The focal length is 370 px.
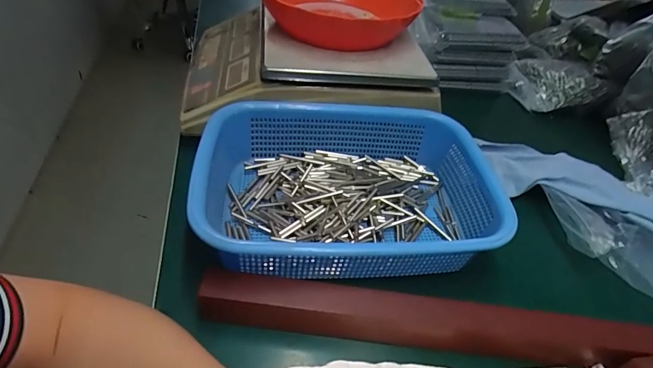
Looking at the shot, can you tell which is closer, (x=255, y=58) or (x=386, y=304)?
(x=386, y=304)

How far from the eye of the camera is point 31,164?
143.5 cm

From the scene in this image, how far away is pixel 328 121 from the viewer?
430mm

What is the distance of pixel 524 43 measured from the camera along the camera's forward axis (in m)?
0.585

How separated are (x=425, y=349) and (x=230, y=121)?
11.79 inches

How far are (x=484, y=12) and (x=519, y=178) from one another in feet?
1.039

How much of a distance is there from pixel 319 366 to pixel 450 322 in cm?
10.9

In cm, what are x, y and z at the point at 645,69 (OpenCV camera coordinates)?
(48.4, -17.4, 54.4)

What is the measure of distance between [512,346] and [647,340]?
0.342 feet

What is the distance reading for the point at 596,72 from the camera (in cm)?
60.2

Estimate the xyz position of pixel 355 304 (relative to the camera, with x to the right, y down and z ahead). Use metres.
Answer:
(0.023, 0.093, 0.287)

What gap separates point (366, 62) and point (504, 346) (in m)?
0.320

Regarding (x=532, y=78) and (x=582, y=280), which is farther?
(x=532, y=78)

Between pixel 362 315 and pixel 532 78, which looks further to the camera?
pixel 532 78

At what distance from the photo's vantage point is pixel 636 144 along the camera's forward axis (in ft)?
1.589

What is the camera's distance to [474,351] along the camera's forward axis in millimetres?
304

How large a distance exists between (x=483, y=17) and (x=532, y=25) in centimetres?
27.6

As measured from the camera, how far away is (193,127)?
429mm

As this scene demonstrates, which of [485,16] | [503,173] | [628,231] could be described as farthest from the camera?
[485,16]

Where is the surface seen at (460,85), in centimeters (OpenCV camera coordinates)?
(23.0, -16.8, 63.2)

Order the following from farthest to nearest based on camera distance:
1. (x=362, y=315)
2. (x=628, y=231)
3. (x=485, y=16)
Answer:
1. (x=485, y=16)
2. (x=628, y=231)
3. (x=362, y=315)

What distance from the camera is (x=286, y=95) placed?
0.419 m

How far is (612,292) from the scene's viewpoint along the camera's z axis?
37.9cm
